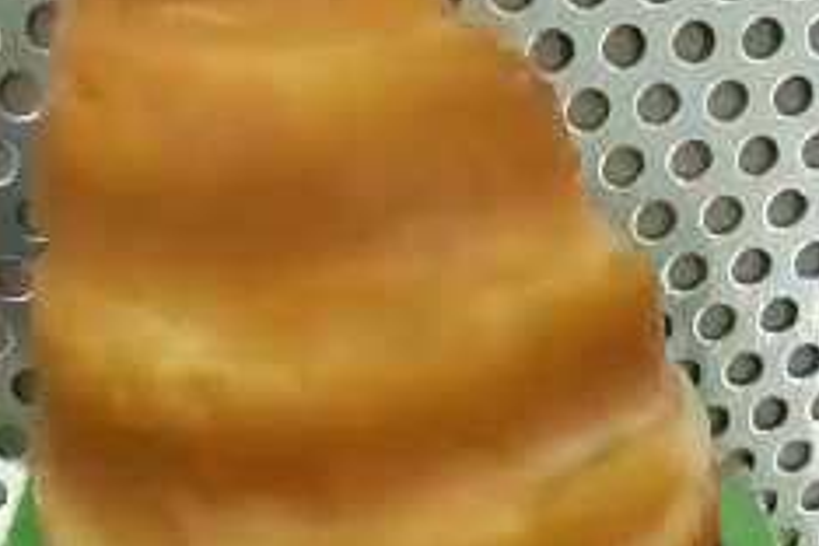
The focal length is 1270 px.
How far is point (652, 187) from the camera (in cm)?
14.1
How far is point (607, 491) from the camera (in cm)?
10.0
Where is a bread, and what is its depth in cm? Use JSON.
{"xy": [372, 456], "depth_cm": 9.3}
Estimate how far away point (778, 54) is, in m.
0.14
